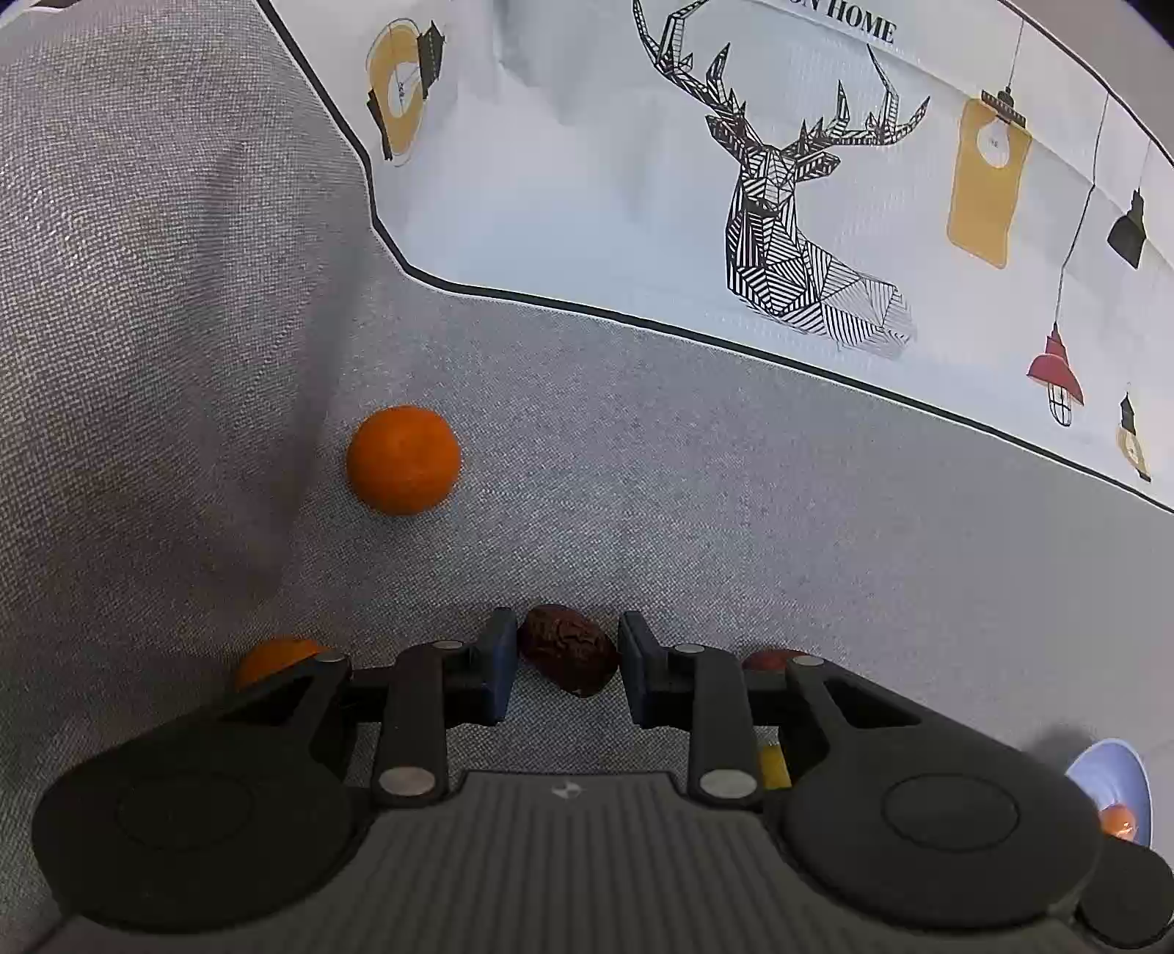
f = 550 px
Which vertical edge of the frame is not the closest one to the orange near column 404, row 459, left or right?
1. left 2. right

2

Does the orange near column 404, row 459 fall inside the left half of the frame?
1. yes 2. no

1

